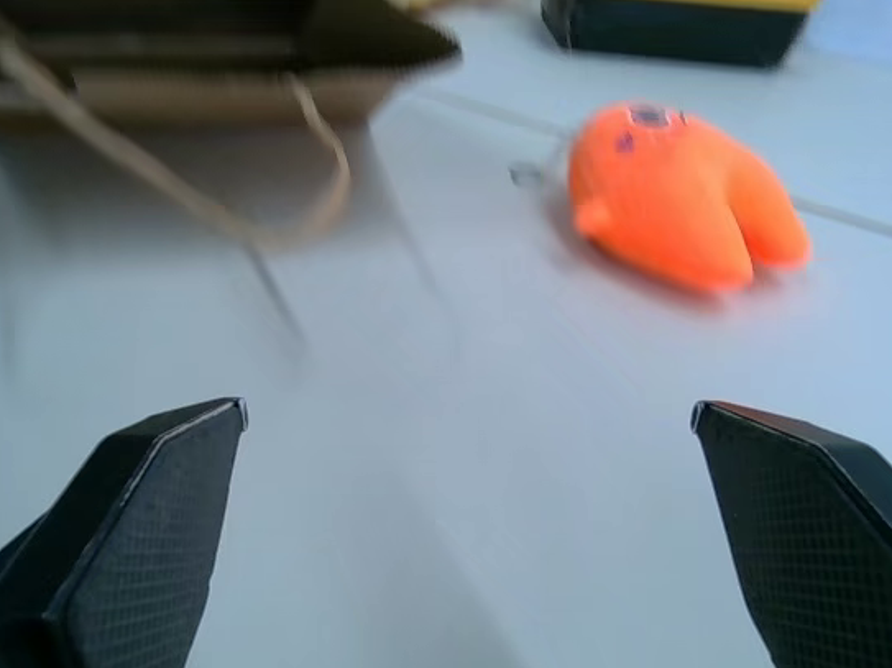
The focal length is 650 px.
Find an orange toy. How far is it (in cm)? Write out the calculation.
Pixel: (674, 199)
Edge pixels: (572, 149), (807, 258)
Apparent size = √((807 − 572)² + (258 − 149)²) = 259 px
True size ≈ 10.4 cm
Depth = focal length × true size ÷ apparent size = 650 × 10.4 ÷ 259 = 26.1 cm
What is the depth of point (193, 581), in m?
0.08
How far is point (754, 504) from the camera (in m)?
0.08
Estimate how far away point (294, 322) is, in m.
0.21
